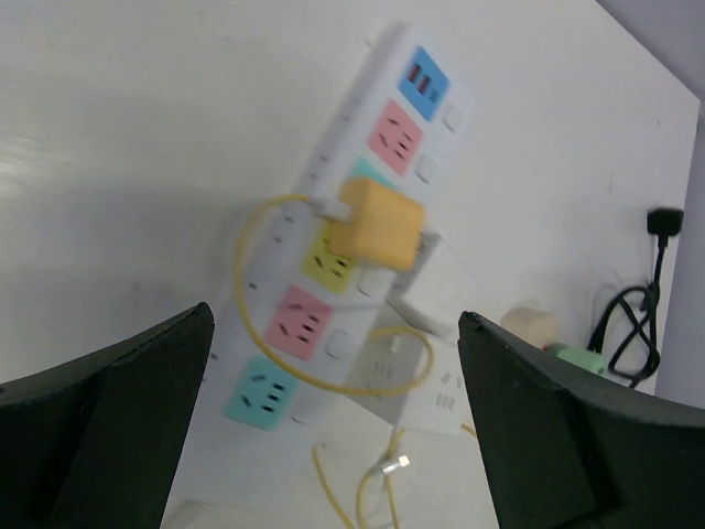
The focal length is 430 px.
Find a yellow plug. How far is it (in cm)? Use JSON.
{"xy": [380, 234], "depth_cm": 22.8}
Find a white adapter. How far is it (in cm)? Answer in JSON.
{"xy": [434, 408], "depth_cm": 26.8}
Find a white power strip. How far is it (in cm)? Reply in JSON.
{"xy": [394, 131], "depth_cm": 26.1}
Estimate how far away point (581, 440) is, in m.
0.07
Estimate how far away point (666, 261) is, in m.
0.62
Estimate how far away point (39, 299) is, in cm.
19.2
